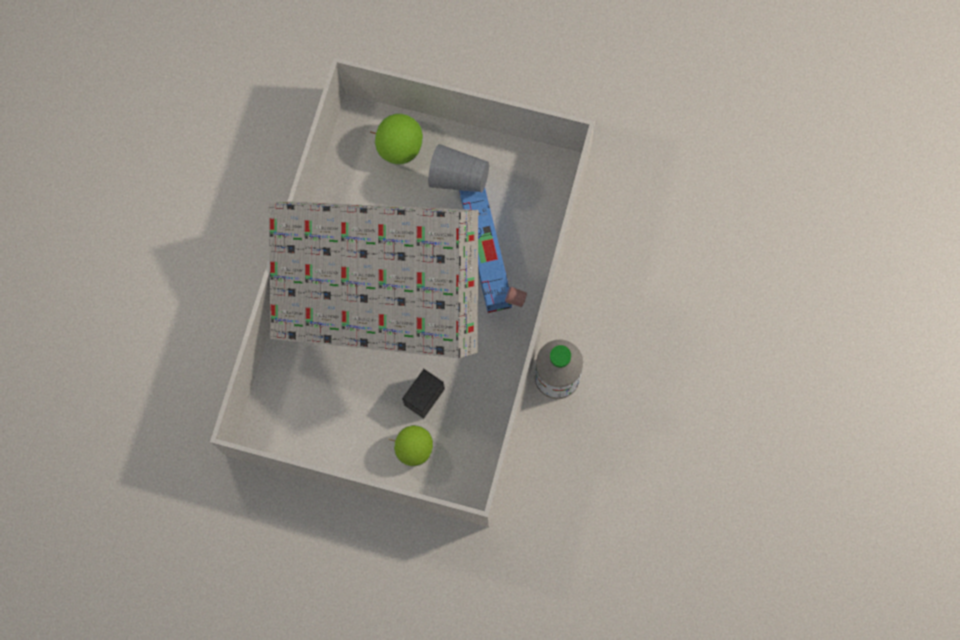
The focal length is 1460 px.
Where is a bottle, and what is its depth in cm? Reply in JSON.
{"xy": [558, 369], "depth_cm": 204.2}
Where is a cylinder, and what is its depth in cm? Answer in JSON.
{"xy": [516, 297], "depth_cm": 212.2}
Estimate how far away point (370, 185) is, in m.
2.242
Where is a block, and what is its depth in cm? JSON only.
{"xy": [423, 393], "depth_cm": 210.2}
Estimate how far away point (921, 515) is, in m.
2.103
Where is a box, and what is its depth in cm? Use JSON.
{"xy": [488, 253], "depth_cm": 216.2}
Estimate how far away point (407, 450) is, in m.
2.079
